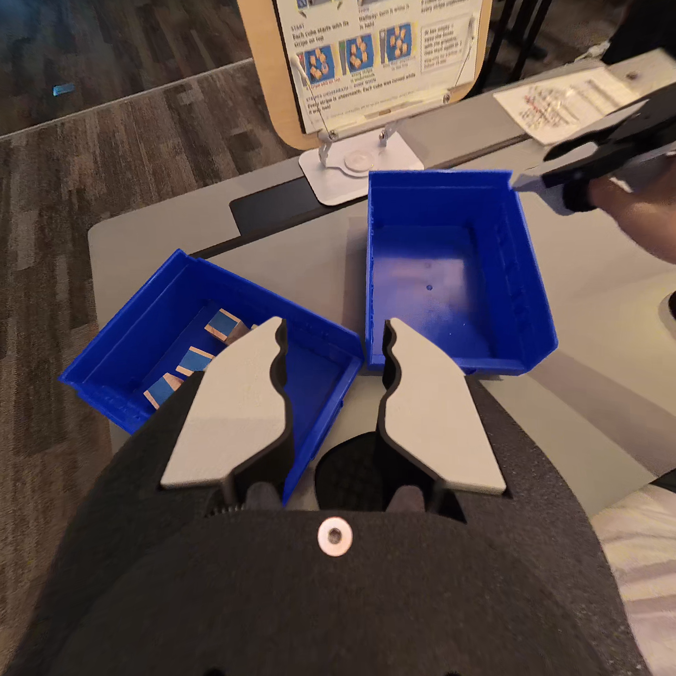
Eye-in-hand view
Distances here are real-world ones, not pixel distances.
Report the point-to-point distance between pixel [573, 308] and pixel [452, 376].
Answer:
About 48.0cm.
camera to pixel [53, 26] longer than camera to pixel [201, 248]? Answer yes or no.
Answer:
Yes
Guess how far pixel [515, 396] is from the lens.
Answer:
That's 39.2cm.
